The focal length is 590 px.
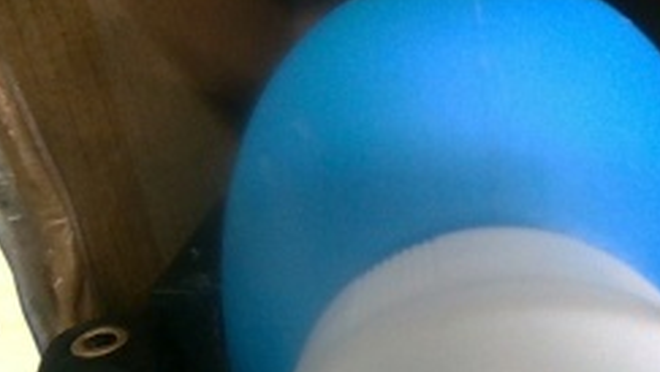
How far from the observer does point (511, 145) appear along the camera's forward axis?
63mm

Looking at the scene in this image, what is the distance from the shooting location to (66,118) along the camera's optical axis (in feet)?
0.218

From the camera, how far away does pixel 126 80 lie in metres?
0.079

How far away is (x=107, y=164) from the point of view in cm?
7.3

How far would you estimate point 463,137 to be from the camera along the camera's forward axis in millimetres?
63

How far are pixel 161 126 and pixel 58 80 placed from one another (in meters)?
0.023

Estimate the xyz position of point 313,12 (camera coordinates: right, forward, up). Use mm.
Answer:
(-5, 211, 62)

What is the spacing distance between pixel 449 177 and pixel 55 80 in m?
0.043

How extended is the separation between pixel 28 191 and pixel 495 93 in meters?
0.049

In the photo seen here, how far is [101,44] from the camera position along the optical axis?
0.074 metres

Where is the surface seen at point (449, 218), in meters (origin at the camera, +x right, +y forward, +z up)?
(0.013, 0.064, -0.004)

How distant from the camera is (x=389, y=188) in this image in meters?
0.065

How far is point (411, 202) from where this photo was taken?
2.56 inches

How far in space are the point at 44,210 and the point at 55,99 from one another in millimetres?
12

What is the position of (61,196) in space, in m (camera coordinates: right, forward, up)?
(-0.028, 0.064, -0.001)

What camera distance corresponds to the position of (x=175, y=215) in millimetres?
90

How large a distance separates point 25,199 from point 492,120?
0.158ft

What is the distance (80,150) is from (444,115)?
4.0cm
